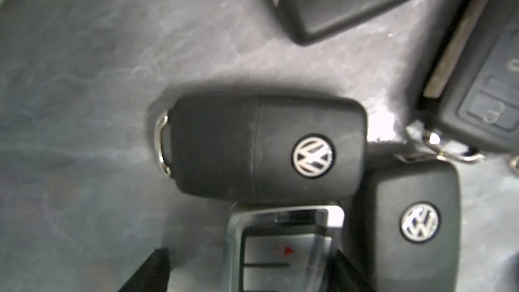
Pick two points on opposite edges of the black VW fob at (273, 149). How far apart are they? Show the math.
Physical size ≈ 7.1 cm
Endpoints: (158, 144), (365, 153)
Size in the image = √((365 - 158)² + (153 - 144)²) = 207 px
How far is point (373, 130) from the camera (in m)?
0.09
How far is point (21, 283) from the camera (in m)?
0.10
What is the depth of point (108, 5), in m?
0.08
